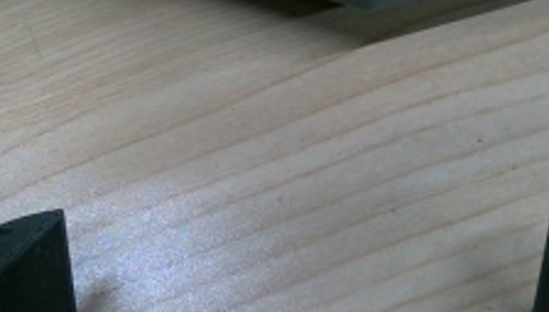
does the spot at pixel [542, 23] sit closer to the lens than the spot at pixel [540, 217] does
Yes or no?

no

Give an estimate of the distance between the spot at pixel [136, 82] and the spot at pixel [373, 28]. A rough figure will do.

~0.06 m

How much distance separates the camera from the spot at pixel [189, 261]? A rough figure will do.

~0.11 m

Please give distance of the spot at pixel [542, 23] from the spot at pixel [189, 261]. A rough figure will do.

~0.11 m

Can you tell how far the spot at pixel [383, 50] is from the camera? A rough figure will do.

~0.14 m

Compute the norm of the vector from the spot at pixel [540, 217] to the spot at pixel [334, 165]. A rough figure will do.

~0.05 m

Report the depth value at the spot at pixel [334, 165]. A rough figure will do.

~0.12 m

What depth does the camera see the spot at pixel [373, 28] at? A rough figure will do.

~0.14 m

